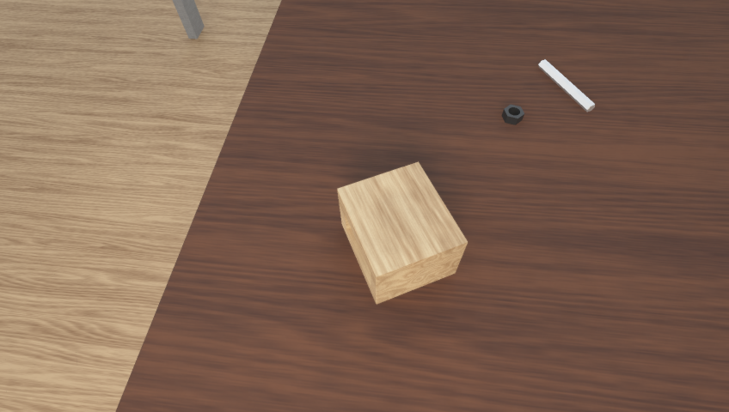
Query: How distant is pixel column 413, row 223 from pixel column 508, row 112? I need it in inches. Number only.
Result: 6.9
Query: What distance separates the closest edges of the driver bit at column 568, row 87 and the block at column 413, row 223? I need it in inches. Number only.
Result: 7.5
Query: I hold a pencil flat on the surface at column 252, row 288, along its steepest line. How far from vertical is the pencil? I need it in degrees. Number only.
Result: 90
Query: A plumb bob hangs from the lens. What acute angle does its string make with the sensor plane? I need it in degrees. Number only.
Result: 57
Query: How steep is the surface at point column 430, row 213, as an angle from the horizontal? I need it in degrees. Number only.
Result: 0
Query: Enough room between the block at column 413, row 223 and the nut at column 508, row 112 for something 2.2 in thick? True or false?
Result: true
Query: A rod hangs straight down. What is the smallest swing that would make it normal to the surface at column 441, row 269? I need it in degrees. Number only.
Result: 90
